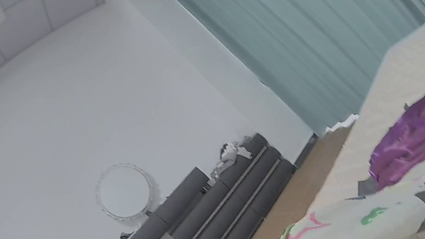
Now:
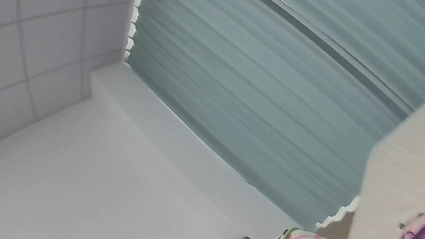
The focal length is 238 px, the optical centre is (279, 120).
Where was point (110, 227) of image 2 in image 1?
[129, 124]
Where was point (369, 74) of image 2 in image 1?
out of view
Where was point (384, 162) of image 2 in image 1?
[398, 59]
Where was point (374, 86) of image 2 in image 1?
out of view
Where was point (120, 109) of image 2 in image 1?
[136, 10]
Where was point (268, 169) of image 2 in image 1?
[283, 69]
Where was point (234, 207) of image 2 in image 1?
[247, 105]
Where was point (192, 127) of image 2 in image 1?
[208, 27]
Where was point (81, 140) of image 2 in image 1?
[98, 44]
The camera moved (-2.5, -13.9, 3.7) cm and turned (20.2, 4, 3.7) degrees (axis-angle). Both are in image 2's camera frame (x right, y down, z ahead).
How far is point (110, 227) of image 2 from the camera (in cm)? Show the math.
Same point in image 1: (129, 124)
Lens distortion: too large to triangulate
Estimated depth: about 172.3 cm
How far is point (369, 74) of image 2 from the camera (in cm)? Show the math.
Same point in image 1: out of view, so can't triangulate
Estimated depth: about 144.0 cm
